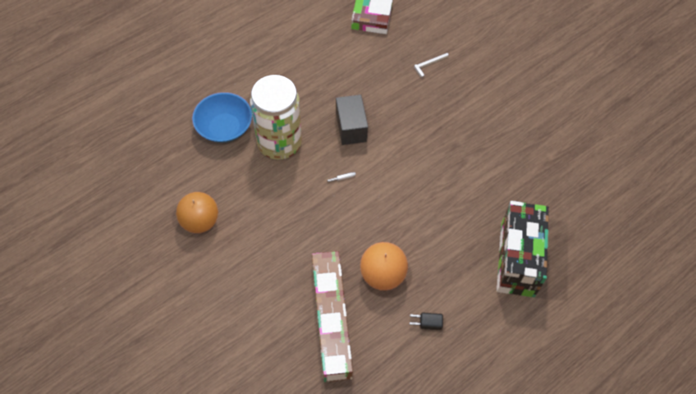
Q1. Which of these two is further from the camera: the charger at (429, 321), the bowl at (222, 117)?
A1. The bowl.

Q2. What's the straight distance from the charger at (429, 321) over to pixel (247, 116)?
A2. 0.48 m.

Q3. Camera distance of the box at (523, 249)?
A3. 1.14 m.

